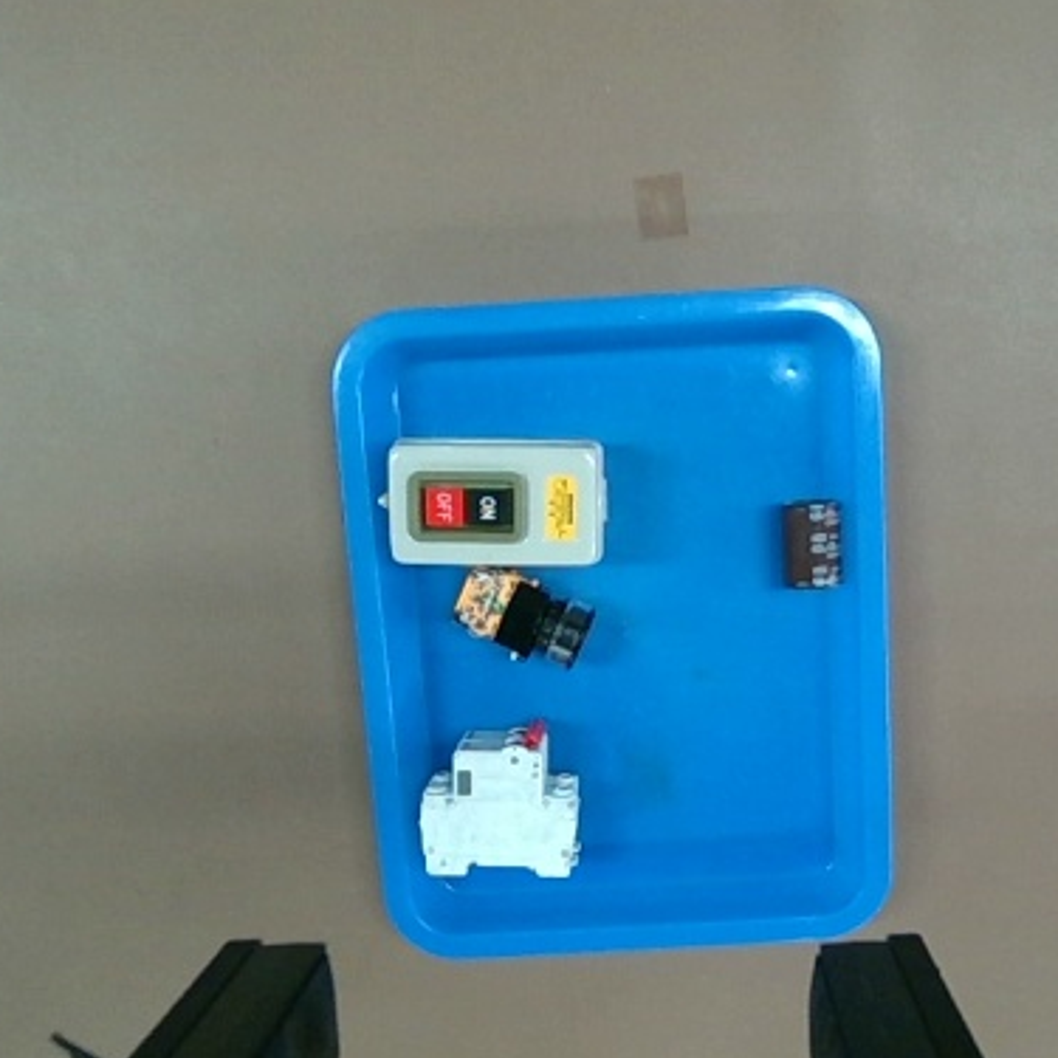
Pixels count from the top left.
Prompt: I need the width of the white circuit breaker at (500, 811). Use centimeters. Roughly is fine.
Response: Looks like 8 centimeters.

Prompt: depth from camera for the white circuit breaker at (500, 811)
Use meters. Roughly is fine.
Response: 0.55 meters.

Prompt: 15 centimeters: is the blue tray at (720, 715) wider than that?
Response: Yes

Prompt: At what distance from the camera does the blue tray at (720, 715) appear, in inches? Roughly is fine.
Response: It's about 23 inches away.

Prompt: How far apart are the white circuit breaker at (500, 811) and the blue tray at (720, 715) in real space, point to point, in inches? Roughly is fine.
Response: roughly 5 inches

